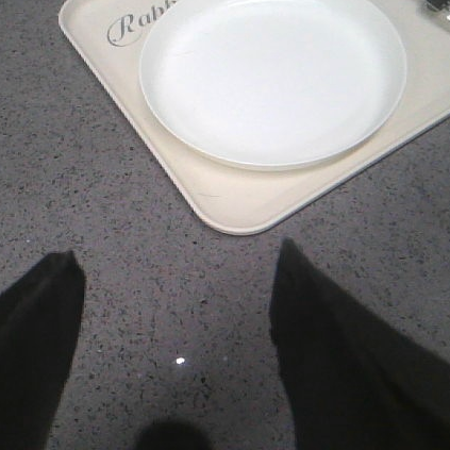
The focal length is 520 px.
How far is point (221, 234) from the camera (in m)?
0.320
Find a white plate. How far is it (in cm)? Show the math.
Pixel: (272, 71)
Opposite edges: (139, 71), (405, 71)
Span in the image = 405 - 139 = 266 px
True span ≈ 18.2 cm
Distance from the camera = focal length × true span / span in the image = 520 × 18.2 / 266 = 35.6 cm
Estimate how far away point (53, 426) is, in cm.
27.1
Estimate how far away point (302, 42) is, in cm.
39.5
